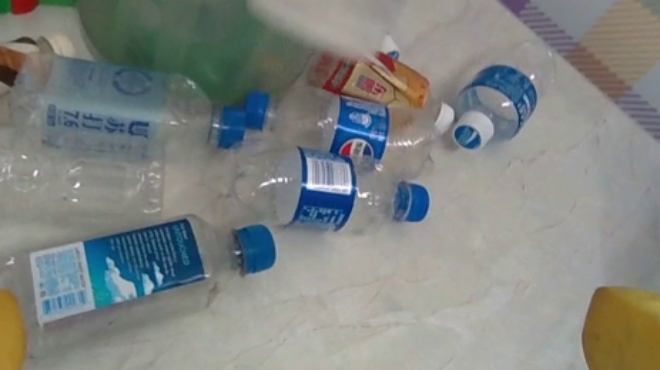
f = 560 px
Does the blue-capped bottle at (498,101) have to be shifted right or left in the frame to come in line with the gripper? left
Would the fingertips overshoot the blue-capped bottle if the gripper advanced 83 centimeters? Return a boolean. true
